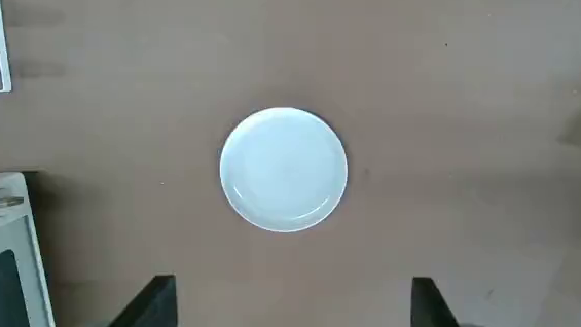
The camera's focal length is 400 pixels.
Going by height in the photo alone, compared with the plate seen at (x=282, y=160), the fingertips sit lower.
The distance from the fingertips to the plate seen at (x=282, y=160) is 43 cm.
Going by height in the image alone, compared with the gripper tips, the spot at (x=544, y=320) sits lower.
